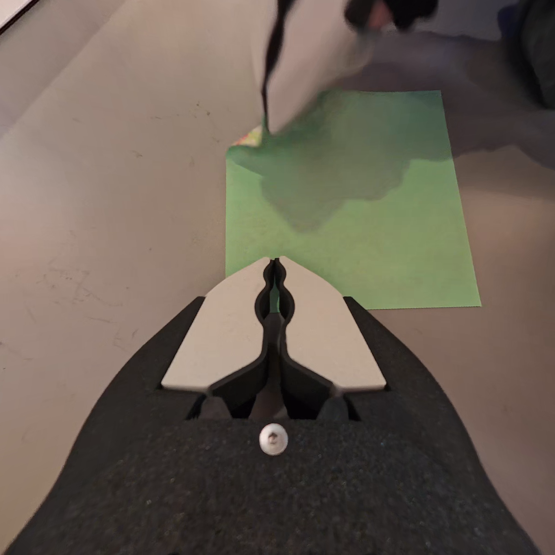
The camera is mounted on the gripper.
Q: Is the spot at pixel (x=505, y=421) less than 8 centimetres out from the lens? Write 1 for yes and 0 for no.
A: 0
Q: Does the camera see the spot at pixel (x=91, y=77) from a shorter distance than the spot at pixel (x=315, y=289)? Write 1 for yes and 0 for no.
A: 0
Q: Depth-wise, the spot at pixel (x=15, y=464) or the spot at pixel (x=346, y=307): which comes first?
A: the spot at pixel (x=346, y=307)
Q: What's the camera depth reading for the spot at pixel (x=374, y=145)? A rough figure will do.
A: 16 centimetres
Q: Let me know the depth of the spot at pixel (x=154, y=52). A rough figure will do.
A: 18 centimetres
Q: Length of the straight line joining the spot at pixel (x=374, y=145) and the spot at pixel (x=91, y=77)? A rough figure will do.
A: 21 centimetres
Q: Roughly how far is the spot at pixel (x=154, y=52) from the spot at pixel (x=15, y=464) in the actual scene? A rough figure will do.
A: 28 centimetres
